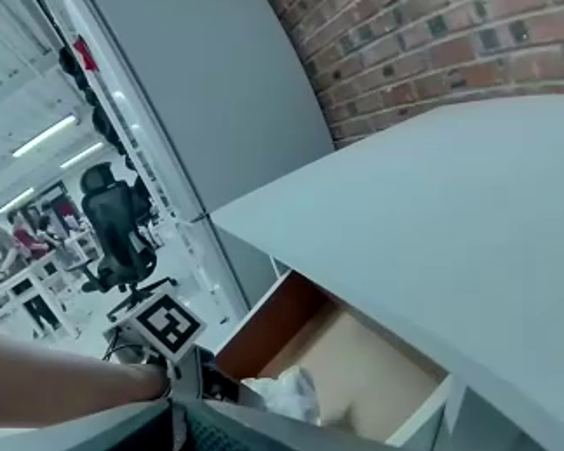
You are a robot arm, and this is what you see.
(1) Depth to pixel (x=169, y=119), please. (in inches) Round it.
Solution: About 27 inches
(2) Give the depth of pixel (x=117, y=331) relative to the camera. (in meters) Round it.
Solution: About 0.21 meters
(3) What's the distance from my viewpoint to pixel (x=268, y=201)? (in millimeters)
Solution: About 367 millimeters
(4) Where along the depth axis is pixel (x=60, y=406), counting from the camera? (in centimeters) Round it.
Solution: About 13 centimeters
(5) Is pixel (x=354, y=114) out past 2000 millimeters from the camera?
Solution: No
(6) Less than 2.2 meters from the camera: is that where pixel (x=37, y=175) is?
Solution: No
